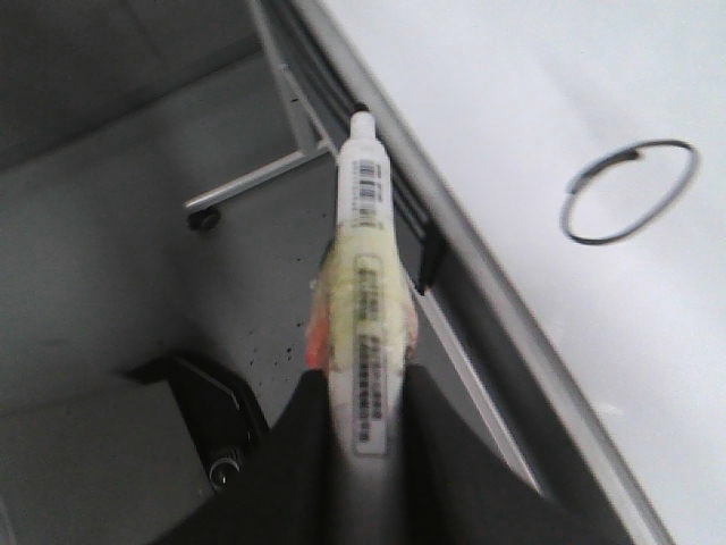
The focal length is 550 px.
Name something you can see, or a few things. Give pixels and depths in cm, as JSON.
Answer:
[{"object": "dark fitting", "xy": [214, 420], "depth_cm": 97.4}, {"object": "white marker", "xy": [365, 284], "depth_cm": 11.3}, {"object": "metal frame leg", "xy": [244, 187], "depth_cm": 121.9}]

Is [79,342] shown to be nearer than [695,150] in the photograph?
No

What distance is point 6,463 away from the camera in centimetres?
56.2

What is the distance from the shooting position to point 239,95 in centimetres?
134.4

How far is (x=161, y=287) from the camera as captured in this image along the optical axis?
1.200m

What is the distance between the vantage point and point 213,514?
67 mm

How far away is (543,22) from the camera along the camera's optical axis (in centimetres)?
24.7

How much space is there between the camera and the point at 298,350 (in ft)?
3.716

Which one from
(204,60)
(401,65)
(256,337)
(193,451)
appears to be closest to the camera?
(401,65)

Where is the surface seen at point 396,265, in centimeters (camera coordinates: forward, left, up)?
(12.1, -0.6, -0.1)

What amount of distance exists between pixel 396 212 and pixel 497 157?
28.8cm

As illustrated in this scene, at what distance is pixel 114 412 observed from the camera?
0.768 meters

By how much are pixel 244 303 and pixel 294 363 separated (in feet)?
0.556

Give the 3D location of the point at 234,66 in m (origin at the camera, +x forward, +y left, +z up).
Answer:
(1.374, 0.328, 0.477)

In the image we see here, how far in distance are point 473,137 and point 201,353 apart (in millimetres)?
973

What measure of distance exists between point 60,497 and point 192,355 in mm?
507

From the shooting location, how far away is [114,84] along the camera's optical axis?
131.0 cm

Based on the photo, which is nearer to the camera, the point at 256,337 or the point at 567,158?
the point at 567,158
